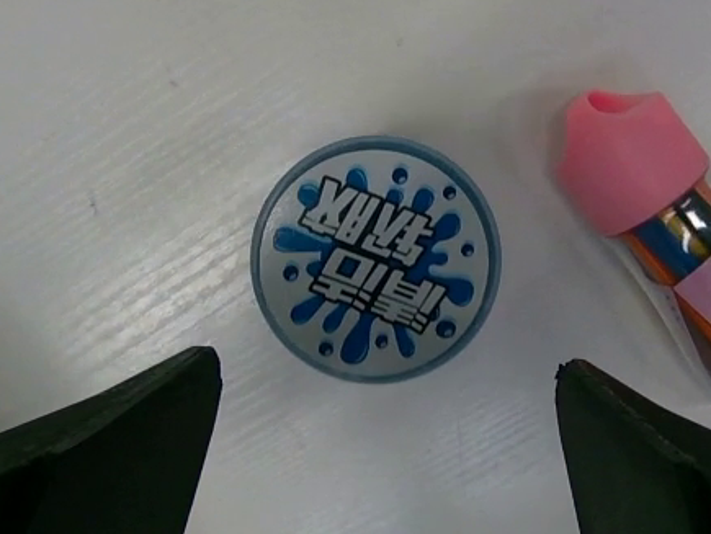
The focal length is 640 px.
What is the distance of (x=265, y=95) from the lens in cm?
22.5

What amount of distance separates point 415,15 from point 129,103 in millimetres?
101

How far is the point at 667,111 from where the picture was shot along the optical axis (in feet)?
0.631

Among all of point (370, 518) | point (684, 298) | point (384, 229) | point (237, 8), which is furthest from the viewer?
point (370, 518)

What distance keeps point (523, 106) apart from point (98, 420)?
0.579 ft

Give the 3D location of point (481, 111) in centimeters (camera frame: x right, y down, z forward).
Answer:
(4.4, -5.4, 22.5)

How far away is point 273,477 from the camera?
24.1 centimetres

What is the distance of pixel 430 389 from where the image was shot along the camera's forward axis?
237 millimetres

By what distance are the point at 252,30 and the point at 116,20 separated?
0.146 ft

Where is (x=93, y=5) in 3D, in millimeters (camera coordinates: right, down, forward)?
(-86, -86, 223)

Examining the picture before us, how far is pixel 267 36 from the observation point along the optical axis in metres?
0.223

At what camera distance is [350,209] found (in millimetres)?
161

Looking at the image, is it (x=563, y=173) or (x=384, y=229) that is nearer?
(x=384, y=229)

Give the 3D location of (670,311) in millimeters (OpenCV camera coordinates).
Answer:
(105, 15, 205)

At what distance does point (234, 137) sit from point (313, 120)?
2.8 cm

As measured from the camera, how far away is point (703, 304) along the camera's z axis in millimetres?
194

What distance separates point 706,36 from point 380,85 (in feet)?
0.385

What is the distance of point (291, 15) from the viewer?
22.2cm

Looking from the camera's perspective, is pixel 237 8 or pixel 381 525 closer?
pixel 237 8

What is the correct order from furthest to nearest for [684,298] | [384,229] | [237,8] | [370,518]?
[370,518] > [237,8] > [684,298] > [384,229]

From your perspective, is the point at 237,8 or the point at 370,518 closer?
the point at 237,8

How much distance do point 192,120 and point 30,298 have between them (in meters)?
0.085

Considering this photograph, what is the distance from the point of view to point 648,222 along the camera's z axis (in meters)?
0.194
